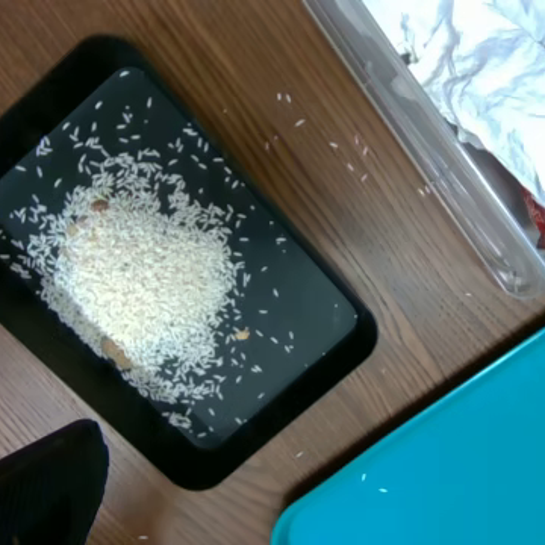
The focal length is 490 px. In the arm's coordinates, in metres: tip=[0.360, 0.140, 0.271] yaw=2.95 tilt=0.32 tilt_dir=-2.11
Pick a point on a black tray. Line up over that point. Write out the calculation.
Black tray: at (317, 309)
Where the gripper would land: (303, 260)
Error right in the image ≈ 0.010 m
Error up in the image ≈ -0.038 m
Image right, in the arm's axes = (cos(yaw), sin(yaw)) = (cos(2.95), sin(2.95)) = (-0.982, 0.190)
Image up, in the arm's axes = (-sin(yaw), cos(yaw)) = (-0.190, -0.982)
Move = error right · image right + error up · image up = 0.010 · (-0.982, 0.190) + (-0.038) · (-0.190, -0.982) = (-0.003, 0.039) m
Goal = tip + move = (0.360, 0.140) + (-0.003, 0.039) = (0.357, 0.179) m
Length of the move = √((-0.003)² + 0.039²) = 0.039 m
Already lined up (within 0.02 m)? 0.039 ≥ 0.02, so no
